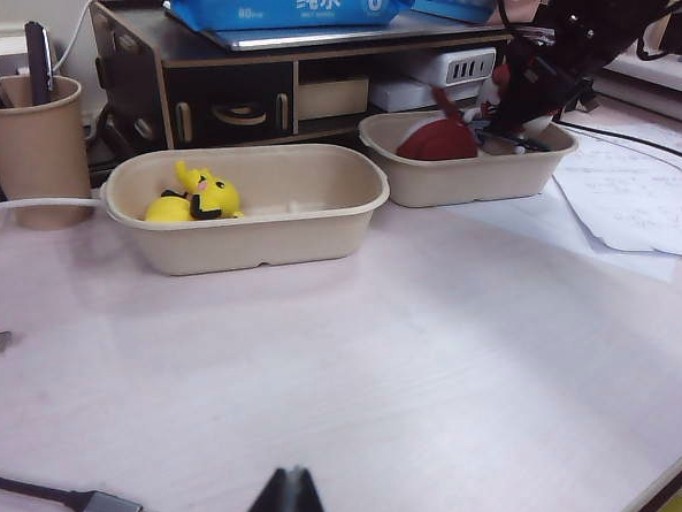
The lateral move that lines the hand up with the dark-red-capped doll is 7.6 centimeters right.
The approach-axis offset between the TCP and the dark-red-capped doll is 34.5 centimeters.
